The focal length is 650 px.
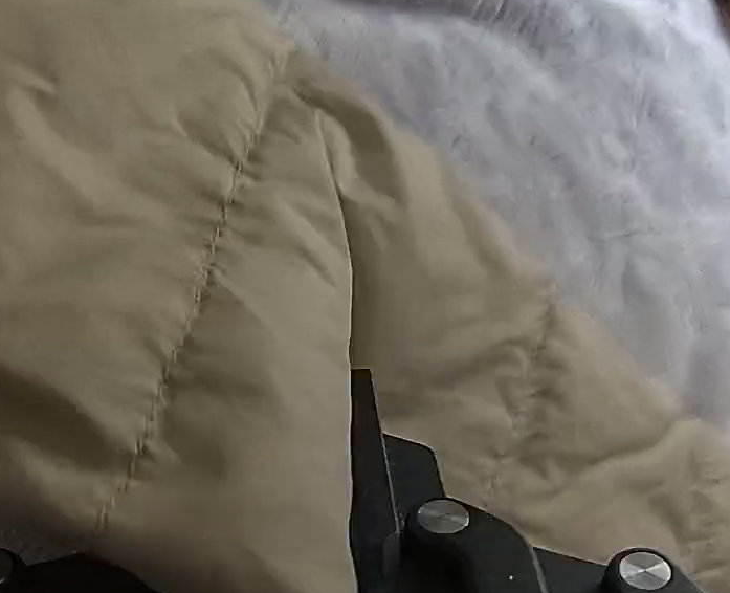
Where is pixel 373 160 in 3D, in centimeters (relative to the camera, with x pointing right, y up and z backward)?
(0.2, 2.9, -13.7)

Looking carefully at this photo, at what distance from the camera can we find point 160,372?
8.1cm

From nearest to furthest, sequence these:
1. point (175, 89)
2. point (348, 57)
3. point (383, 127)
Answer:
point (175, 89)
point (383, 127)
point (348, 57)

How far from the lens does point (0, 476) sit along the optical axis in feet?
0.226

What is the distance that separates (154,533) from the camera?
2.72 inches

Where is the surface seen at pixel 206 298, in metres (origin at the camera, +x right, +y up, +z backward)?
(-0.022, 0.000, -0.089)

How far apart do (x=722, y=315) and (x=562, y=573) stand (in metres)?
0.231

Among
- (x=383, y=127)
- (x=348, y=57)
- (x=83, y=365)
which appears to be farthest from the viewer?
(x=348, y=57)

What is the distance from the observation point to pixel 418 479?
94mm

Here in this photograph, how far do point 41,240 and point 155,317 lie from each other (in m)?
0.020

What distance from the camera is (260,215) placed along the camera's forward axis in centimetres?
10.2

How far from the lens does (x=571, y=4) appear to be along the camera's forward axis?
0.257 meters

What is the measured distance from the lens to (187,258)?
0.299 ft

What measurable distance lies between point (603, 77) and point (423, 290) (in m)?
0.178

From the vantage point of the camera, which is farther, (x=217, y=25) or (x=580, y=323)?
(x=580, y=323)

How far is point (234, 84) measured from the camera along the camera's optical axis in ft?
0.365

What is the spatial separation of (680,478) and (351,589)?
0.139m

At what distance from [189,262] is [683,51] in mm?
365

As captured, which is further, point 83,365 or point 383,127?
point 383,127

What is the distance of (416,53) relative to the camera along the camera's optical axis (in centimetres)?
18.1

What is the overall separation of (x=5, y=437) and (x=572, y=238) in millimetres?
177

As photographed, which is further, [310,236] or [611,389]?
[611,389]

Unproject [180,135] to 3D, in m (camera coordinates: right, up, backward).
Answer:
(-0.030, 0.026, -0.101)
